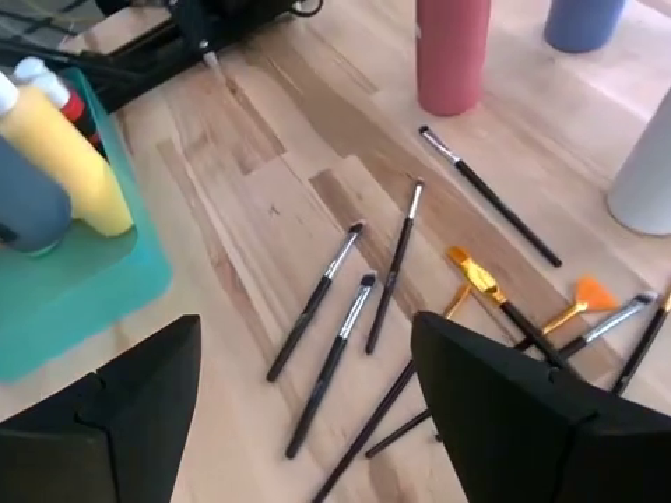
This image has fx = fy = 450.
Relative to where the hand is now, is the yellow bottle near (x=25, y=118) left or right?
Looks like left.
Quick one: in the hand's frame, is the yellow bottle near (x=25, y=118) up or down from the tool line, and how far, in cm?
The gripper should go 3.3 cm up.
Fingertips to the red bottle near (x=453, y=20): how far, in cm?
I'd put it at 27.7 cm.
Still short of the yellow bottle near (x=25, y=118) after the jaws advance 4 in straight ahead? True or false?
True.
